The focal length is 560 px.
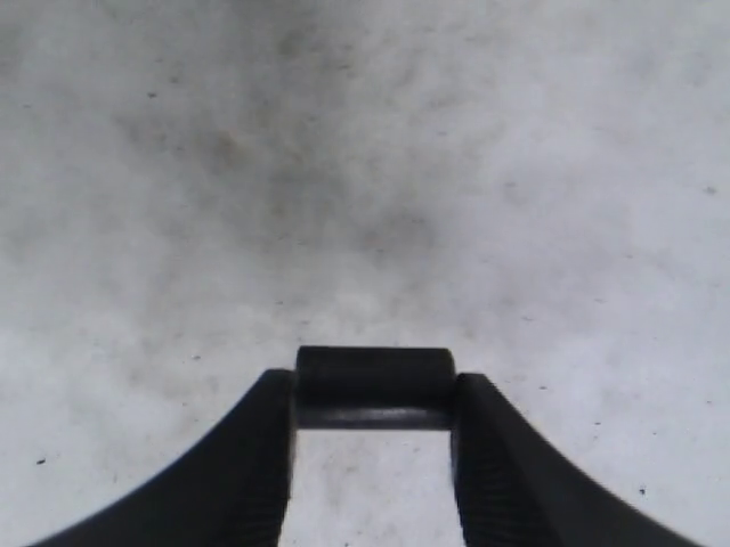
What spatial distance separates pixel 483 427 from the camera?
9.3 cm

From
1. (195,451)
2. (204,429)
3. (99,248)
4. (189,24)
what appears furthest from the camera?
(204,429)

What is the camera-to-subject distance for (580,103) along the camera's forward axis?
0.151m

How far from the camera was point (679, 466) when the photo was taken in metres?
0.200

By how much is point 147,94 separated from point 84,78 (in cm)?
1.5

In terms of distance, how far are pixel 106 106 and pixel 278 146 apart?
0.044 meters

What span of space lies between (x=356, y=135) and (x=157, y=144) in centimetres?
5.3

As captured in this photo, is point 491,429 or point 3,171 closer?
point 491,429

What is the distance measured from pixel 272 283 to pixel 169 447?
0.226 ft

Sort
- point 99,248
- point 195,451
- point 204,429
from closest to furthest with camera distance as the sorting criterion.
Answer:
point 195,451 → point 99,248 → point 204,429

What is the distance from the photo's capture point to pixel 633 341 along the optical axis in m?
0.180

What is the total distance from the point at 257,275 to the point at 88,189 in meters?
0.051

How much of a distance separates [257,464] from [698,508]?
0.197 meters

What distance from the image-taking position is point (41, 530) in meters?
0.196

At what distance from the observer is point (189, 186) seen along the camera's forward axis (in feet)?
0.507

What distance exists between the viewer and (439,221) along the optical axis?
0.530ft

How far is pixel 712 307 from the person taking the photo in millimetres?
177

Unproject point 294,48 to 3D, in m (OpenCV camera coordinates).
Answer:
(-0.018, -0.051, 0.142)

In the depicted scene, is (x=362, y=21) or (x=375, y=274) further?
(x=375, y=274)

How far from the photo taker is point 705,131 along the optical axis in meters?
0.155

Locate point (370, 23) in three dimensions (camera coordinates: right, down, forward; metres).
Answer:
(0.001, -0.056, 0.141)

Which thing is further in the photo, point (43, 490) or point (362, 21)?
point (43, 490)

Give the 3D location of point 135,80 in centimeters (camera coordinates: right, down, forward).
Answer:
(-5.8, -4.3, 14.3)
